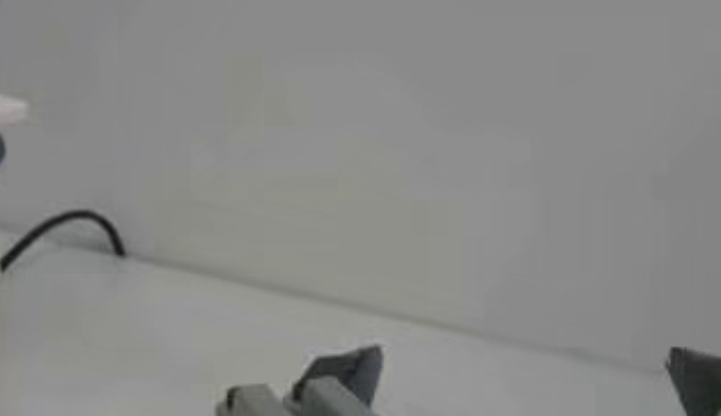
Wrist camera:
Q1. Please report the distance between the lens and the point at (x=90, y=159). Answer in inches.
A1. 25.7 inches

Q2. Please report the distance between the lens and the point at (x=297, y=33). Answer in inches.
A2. 22.0 inches

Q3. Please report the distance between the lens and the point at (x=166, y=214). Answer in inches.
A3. 25.2 inches

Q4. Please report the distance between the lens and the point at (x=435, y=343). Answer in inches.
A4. 21.8 inches

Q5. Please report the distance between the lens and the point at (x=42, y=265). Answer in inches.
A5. 24.9 inches

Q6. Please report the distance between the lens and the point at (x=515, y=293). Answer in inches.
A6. 21.6 inches

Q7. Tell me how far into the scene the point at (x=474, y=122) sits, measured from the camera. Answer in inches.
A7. 20.7 inches

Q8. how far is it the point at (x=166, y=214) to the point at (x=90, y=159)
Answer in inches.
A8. 3.0 inches

